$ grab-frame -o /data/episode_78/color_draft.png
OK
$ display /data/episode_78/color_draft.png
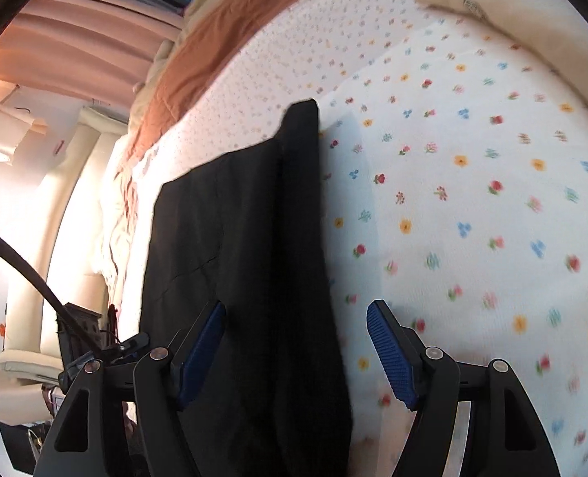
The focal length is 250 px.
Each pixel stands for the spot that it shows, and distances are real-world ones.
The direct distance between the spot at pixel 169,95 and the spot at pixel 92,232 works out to 98.8cm.
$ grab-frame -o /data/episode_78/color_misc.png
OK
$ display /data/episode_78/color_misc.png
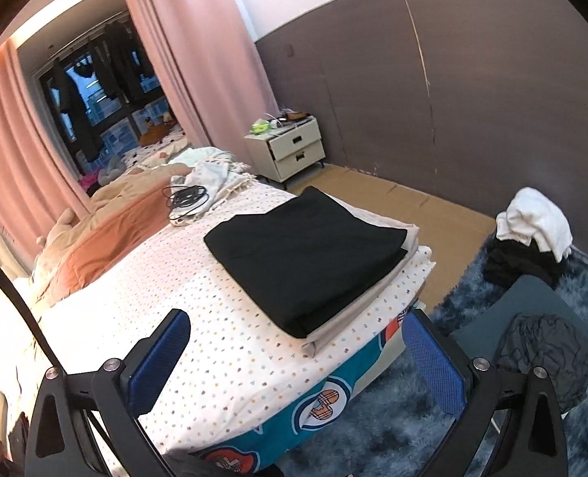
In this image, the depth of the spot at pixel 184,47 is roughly 125.3cm.
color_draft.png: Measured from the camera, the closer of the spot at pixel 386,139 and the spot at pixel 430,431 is the spot at pixel 430,431.
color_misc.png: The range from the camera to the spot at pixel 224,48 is 141.2cm.
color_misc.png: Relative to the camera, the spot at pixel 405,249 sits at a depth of 44.2cm.
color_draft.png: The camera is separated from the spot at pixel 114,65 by 97.2cm.
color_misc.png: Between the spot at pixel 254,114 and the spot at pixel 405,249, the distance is 173.1cm.
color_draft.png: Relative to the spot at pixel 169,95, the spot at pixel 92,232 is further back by 48.2cm.
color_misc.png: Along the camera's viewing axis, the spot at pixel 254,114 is 178.2cm out.
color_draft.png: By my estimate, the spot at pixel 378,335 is 10.0cm from the camera.
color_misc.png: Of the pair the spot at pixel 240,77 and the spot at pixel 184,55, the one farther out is the spot at pixel 240,77.
